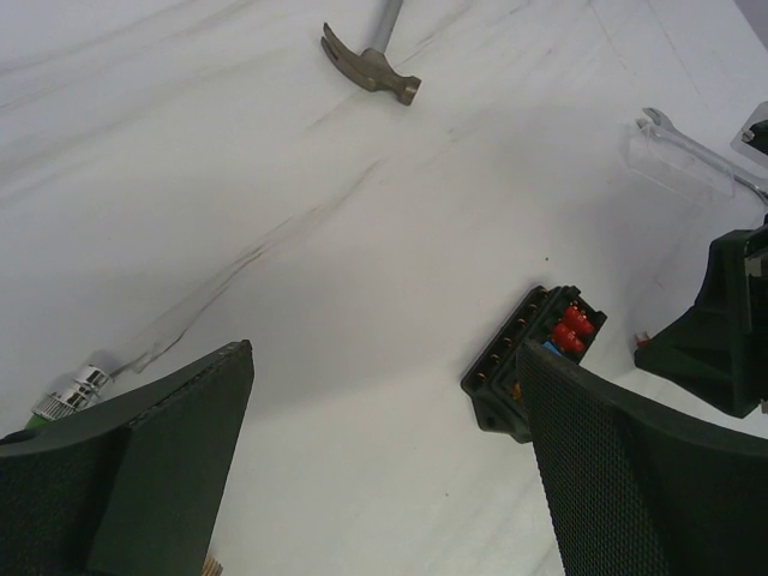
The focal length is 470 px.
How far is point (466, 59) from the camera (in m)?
0.385
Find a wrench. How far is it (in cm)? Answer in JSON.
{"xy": [663, 126], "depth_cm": 43.1}
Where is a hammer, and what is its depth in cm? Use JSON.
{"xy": [369, 69], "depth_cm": 33.0}
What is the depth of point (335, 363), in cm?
26.3
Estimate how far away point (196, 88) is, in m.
0.298
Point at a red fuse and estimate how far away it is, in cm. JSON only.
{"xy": [564, 336], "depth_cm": 27.2}
